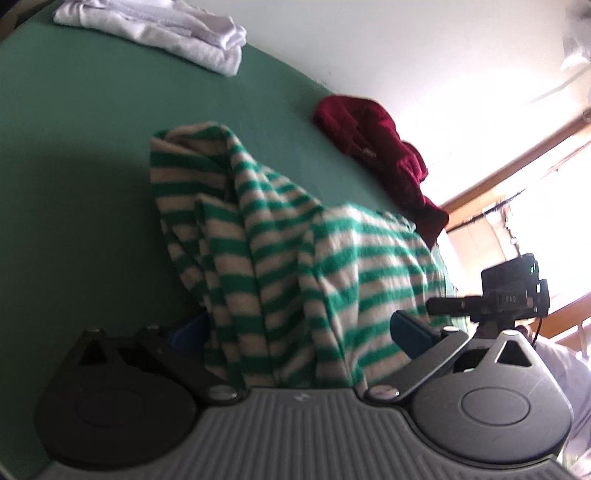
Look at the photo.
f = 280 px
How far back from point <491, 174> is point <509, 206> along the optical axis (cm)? Around 71.1cm, I think.
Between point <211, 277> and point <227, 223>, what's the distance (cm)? It's about 2.9cm.
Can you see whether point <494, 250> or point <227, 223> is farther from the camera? Point <494, 250>, by depth.
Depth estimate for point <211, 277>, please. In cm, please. The camera is 13.6cm from point <211, 277>.
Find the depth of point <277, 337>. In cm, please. Somewhere near 12.4cm.
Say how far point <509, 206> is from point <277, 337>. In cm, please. About 261.8cm apart.
